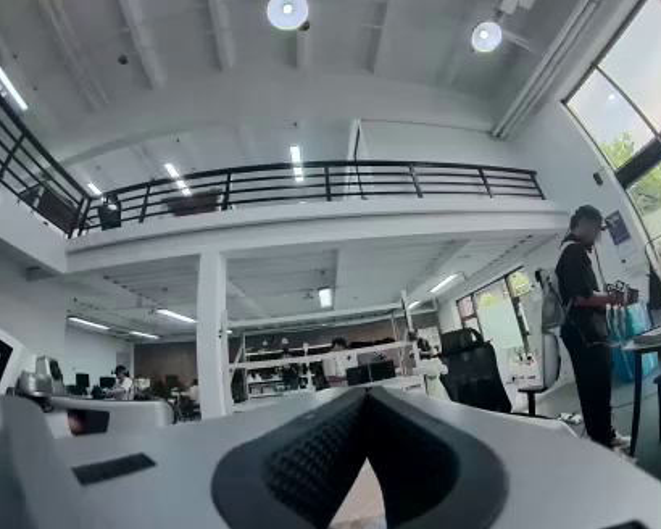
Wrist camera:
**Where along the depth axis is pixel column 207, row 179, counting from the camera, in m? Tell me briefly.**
It's roughly 3.33m from the lens.

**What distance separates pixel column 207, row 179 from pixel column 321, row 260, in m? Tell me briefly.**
I get 2.07m.

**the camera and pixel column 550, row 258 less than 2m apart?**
no

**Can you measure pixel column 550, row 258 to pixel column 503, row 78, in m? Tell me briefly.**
Just about 3.83m.

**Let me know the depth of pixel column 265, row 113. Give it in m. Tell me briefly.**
Its depth is about 3.67m.

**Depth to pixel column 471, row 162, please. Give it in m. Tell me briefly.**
Maybe 3.62m.

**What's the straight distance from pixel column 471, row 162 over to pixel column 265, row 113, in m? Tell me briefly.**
Straight line: 3.63m.

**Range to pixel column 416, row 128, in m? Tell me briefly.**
Approximately 3.87m.

